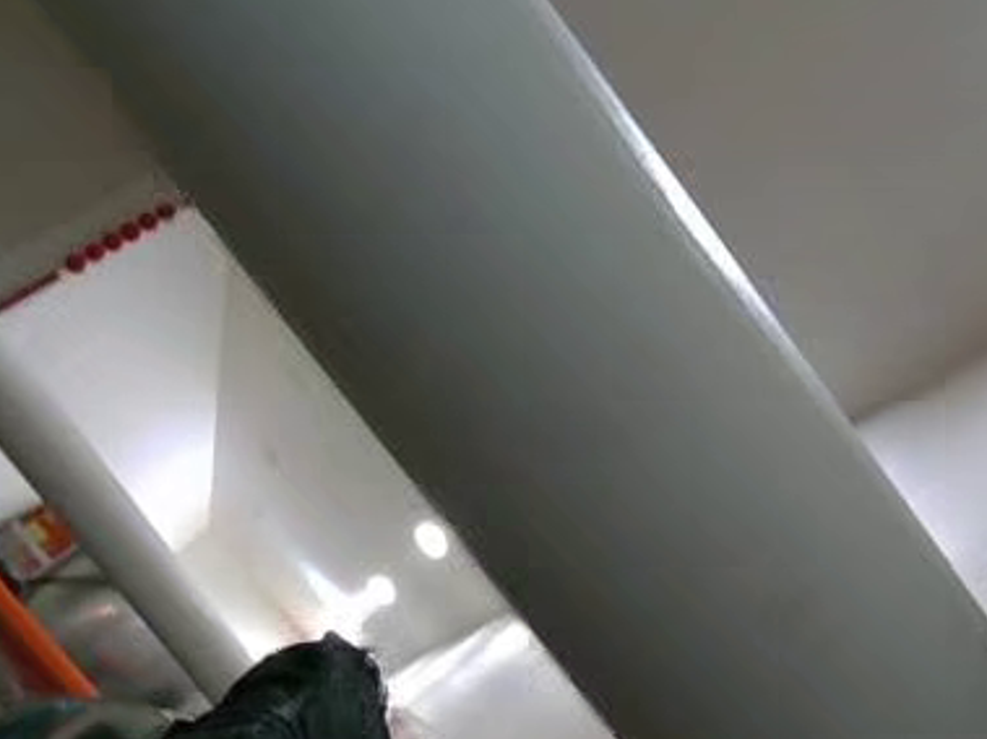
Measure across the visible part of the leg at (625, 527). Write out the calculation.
Real size ≈ 2.7 cm
Edge pixels: (519, 612), (815, 378)
Apparent size = sqrt((815 - 519)^2 + (612 - 378)^2) = 377 px
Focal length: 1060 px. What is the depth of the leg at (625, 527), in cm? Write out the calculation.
Depth = focal length * real size / apparent size = 1060 * 2.7 / 377 = 7.6 cm
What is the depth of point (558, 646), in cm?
7.4
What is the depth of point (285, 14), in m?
0.066
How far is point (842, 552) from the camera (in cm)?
7.3
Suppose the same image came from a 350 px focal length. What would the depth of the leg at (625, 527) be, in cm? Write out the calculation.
Depth = focal length * real size / apparent size = 350 * 2.7 / 377 = 2.5 cm
